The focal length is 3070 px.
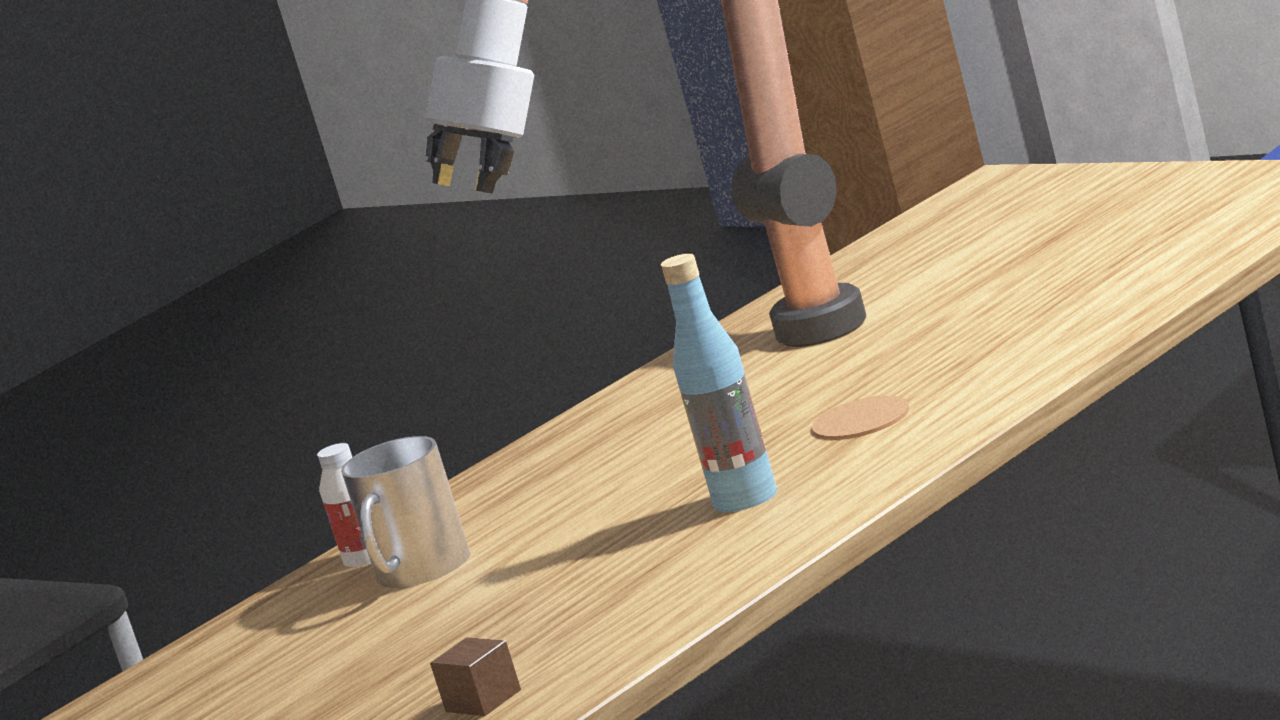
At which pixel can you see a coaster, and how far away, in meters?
(860, 417), 2.879 meters

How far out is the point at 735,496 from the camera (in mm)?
2743

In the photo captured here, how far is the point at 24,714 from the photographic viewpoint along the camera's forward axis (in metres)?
4.732

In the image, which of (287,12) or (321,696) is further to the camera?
(287,12)

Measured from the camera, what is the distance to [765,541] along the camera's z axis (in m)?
2.659

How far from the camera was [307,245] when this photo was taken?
7101 millimetres

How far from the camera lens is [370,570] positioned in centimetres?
286.5

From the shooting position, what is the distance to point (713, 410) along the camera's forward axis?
2.718 m

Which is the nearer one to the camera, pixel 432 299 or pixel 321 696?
pixel 321 696

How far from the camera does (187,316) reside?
6.785 metres

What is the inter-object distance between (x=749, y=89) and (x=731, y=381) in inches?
18.40

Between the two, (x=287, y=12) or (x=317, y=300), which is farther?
(x=287, y=12)

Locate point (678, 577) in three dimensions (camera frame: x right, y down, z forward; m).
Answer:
(0.033, 0.187, 2.636)

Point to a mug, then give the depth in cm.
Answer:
(406, 512), 277.3 cm

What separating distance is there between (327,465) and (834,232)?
262.2 cm

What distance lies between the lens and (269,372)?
20.256 feet

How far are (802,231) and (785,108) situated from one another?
0.417ft

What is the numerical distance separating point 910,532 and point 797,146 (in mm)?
1438

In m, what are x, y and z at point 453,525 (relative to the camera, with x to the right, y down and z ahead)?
(-0.170, 0.151, 2.805)
